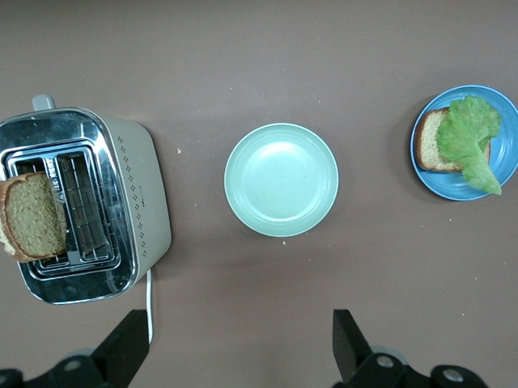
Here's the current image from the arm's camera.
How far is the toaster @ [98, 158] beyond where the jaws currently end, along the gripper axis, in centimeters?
22.7
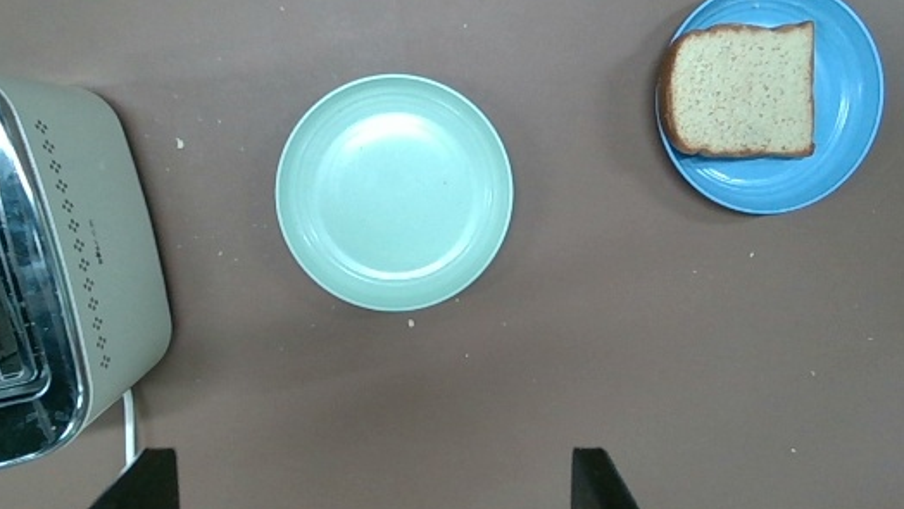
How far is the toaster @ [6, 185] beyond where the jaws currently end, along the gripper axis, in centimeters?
23.4
